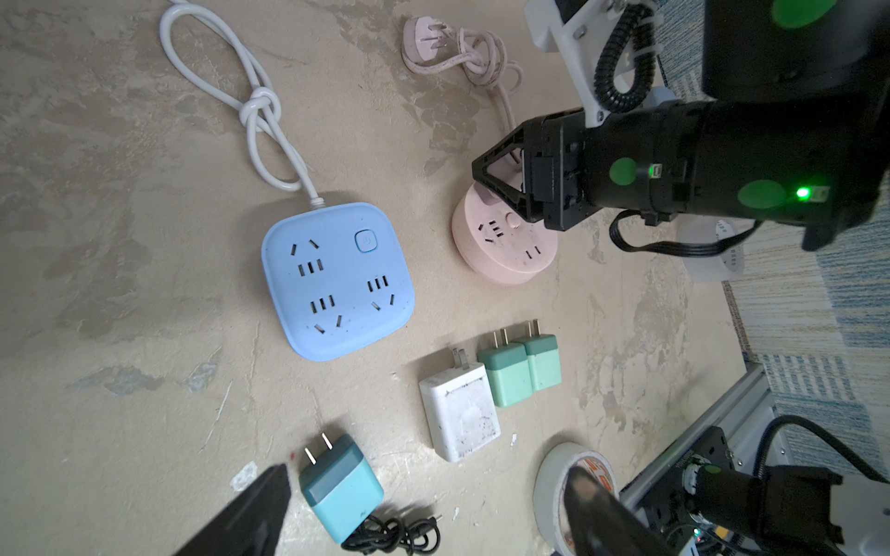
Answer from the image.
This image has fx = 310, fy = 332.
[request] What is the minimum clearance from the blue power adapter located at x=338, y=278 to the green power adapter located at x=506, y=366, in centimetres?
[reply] 8.5 cm
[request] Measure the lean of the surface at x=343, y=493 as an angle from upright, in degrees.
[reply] 87 degrees
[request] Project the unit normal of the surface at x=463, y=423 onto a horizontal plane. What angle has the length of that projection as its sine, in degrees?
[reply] 0 degrees
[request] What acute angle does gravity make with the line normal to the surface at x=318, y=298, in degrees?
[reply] 3 degrees
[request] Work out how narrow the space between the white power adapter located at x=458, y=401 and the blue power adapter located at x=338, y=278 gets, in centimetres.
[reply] 4.7 cm
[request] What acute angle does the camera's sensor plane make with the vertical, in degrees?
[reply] 59 degrees
